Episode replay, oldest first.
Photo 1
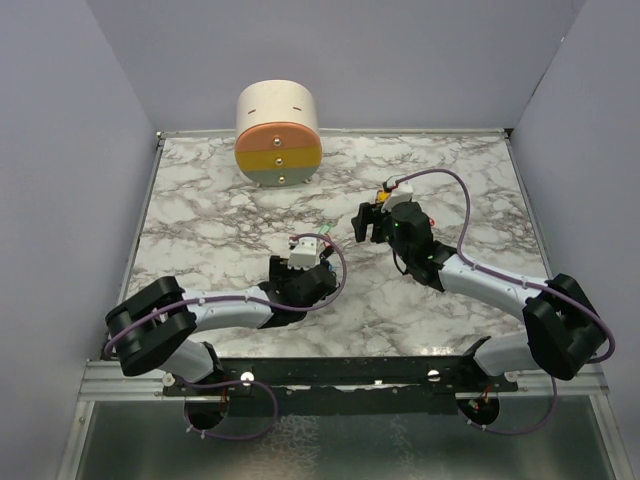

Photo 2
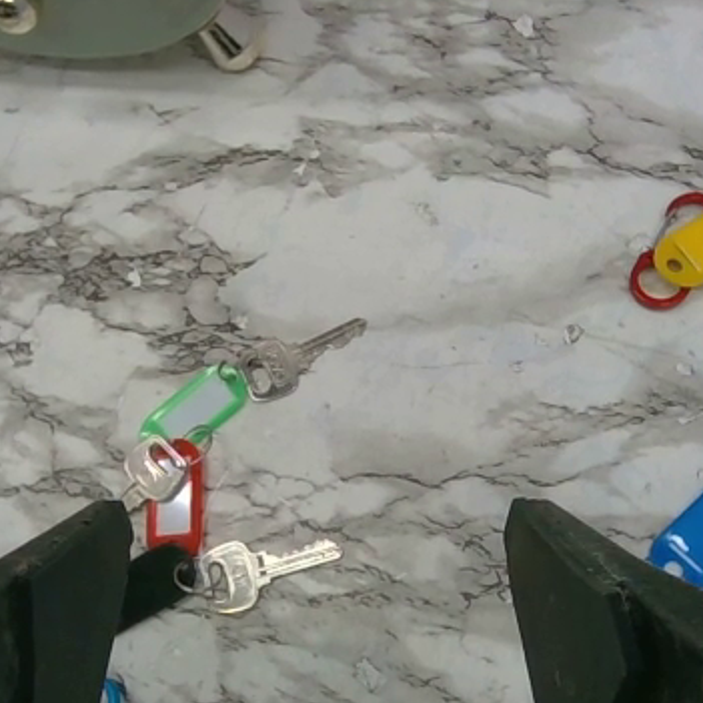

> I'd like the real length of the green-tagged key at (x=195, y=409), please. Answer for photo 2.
0.040 meters
